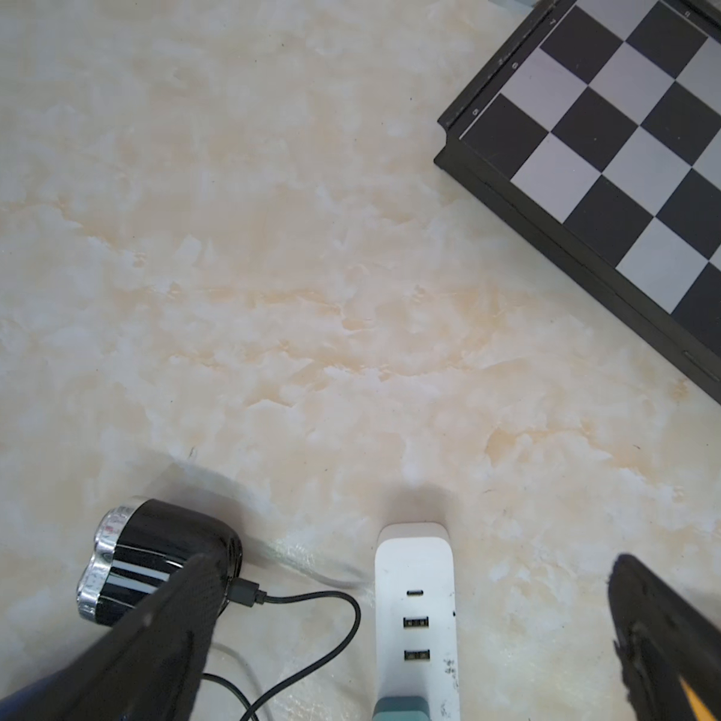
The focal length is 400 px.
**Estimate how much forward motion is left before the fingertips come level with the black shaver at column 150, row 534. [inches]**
3.0 in

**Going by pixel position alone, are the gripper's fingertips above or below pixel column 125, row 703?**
above

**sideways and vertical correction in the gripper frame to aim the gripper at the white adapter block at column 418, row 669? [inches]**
0.1 in to the right / 5.1 in down

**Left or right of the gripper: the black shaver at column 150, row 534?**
left

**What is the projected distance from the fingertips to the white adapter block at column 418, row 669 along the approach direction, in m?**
0.047 m

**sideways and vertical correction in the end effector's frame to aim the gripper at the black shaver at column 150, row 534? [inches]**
5.1 in to the left / 3.0 in down

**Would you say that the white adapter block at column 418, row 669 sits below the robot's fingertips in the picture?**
yes

